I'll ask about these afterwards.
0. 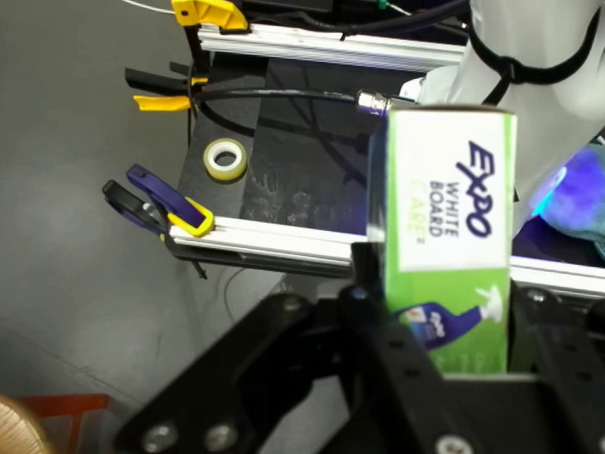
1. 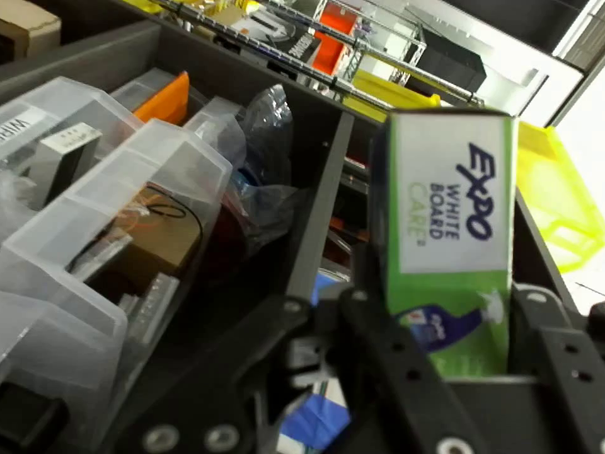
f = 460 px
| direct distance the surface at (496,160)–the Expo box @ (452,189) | 0.6 in |
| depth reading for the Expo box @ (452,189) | 4.8 in |
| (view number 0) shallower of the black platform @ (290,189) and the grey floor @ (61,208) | the black platform |
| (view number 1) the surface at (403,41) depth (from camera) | 137.7 in |
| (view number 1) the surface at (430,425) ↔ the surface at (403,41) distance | 149.5 in |
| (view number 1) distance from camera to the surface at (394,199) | 4.9 in |
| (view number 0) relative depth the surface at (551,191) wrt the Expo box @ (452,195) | 12.3 in |
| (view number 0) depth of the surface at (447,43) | 21.7 in |
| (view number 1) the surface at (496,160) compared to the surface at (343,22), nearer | the surface at (496,160) |
